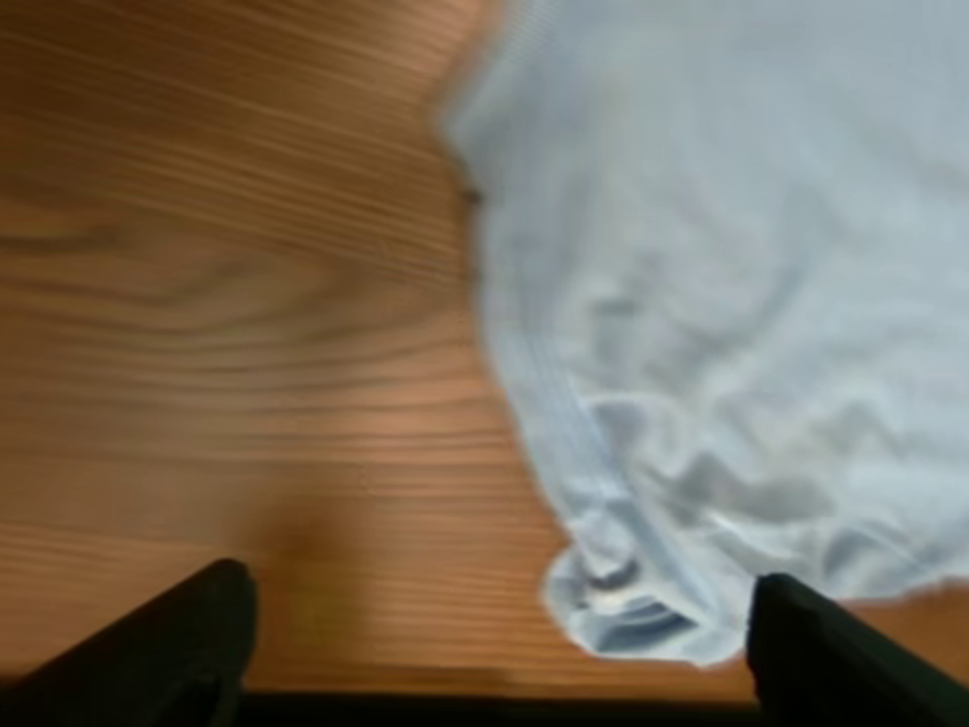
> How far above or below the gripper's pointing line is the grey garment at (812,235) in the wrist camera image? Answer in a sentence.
In the gripper's frame, the grey garment at (812,235) sits relative to its pointing line, up or down, at 0.014 metres up.
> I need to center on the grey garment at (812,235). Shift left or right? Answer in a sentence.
Aligning the TCP with the grey garment at (812,235) requires a shift to the right.
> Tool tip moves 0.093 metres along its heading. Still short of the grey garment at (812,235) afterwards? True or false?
true
